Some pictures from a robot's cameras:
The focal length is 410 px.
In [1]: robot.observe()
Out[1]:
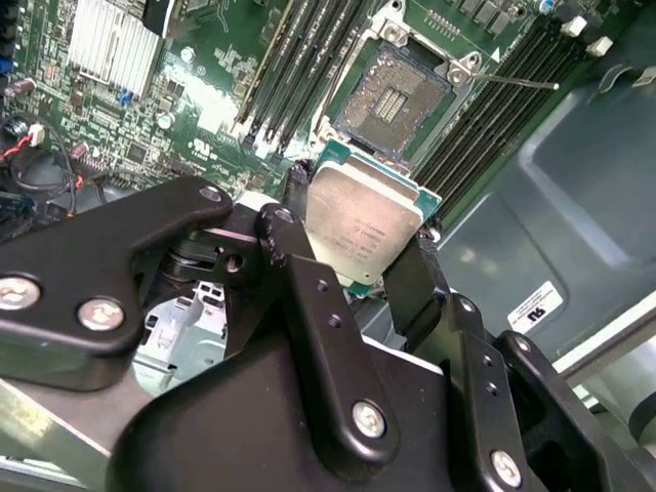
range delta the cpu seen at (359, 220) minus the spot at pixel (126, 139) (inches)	-5
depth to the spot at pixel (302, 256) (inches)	4
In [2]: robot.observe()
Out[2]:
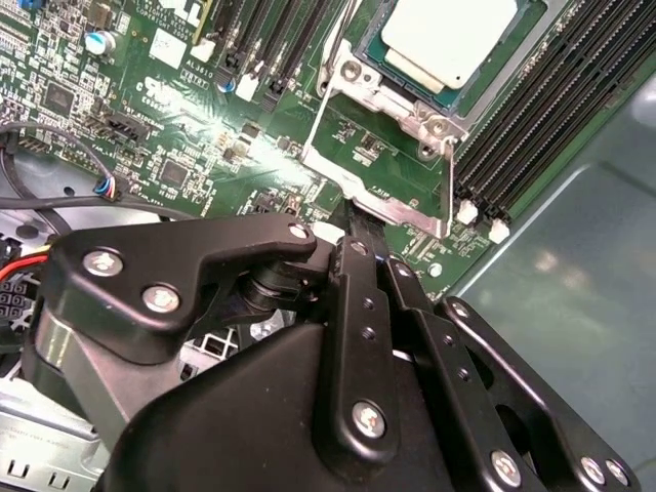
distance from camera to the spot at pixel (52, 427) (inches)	7
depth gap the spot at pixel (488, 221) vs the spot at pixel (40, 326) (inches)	5
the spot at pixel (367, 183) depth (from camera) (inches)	8
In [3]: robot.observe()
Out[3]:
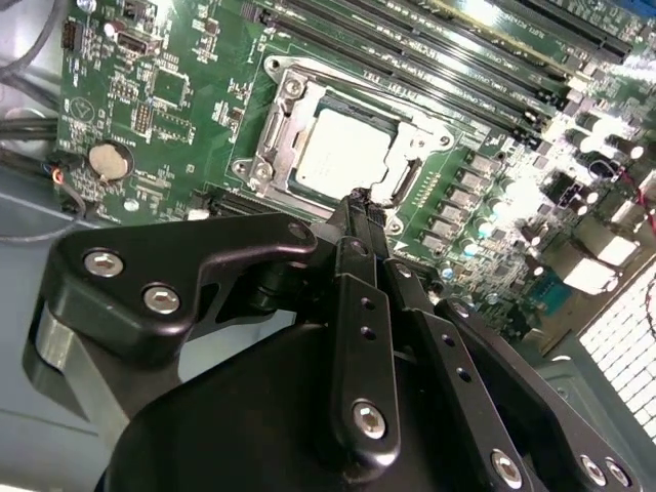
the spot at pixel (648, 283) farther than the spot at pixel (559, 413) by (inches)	4
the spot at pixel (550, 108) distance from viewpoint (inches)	8
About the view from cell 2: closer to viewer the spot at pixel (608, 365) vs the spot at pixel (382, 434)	spot at pixel (382, 434)
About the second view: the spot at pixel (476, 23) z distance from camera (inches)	6
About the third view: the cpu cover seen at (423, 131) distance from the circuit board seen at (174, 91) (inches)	5
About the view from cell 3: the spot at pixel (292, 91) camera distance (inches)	8
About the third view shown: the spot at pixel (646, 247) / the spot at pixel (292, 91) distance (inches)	8
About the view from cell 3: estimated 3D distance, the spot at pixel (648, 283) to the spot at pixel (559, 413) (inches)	6
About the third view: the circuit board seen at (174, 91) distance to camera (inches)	8
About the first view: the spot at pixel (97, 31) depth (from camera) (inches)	9
